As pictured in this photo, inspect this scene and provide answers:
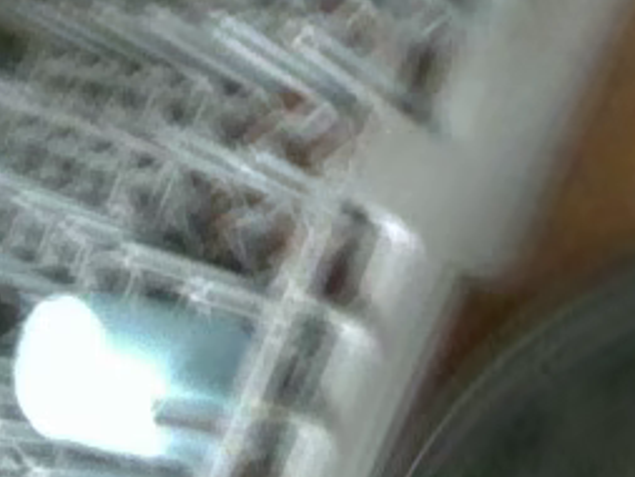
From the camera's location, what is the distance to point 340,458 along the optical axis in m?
0.302

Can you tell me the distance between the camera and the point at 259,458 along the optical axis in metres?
0.288

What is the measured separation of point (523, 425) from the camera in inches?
12.17

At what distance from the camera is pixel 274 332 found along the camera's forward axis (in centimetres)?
27.2

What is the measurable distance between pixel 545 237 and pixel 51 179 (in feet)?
1.223

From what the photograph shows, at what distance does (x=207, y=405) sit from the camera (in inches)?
14.06

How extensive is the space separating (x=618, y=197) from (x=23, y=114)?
1.536 feet

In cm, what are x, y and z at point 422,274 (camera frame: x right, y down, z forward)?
(3.9, 1.4, 30.4)

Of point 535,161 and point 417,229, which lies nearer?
point 417,229

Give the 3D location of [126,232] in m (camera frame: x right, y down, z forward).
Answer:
(-0.117, -0.004, 0.503)

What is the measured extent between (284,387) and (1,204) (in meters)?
0.408

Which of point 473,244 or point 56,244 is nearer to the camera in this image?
point 473,244

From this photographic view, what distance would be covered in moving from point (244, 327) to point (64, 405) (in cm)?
9.9

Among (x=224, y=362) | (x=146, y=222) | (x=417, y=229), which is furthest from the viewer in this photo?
(x=146, y=222)

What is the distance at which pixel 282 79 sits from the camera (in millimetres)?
398

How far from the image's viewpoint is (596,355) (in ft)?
0.976

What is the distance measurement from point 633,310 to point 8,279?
434 millimetres

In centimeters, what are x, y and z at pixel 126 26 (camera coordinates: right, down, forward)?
(-12.1, -13.5, 52.2)

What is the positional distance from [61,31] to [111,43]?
9.2cm

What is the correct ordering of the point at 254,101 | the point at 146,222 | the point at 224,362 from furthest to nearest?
the point at 146,222 → the point at 254,101 → the point at 224,362

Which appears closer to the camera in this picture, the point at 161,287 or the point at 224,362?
the point at 224,362

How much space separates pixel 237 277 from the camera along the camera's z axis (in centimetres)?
42.3

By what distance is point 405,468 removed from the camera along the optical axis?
1.062ft
